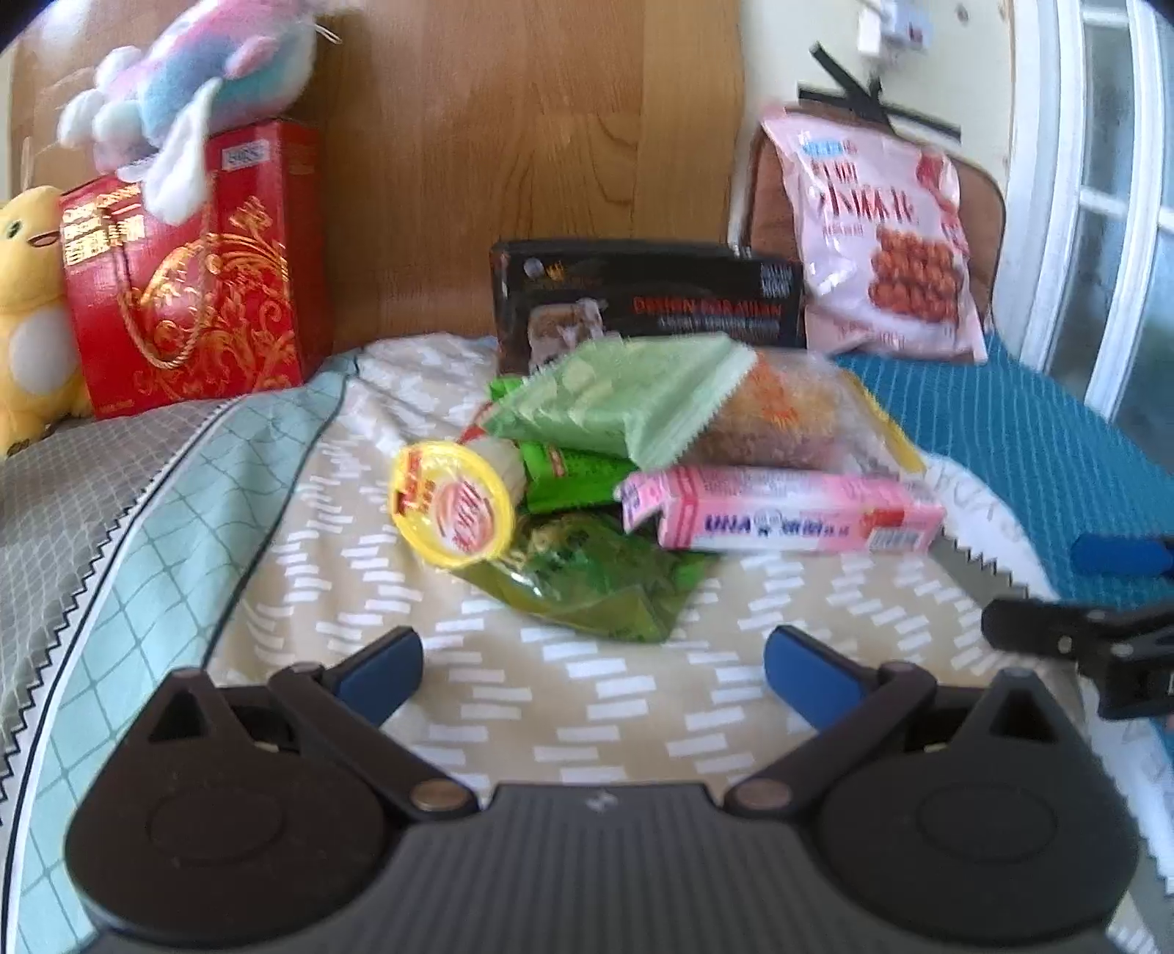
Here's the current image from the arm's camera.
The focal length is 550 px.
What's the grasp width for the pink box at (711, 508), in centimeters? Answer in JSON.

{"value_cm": 2.9}

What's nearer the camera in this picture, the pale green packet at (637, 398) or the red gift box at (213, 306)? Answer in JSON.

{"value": "pale green packet"}

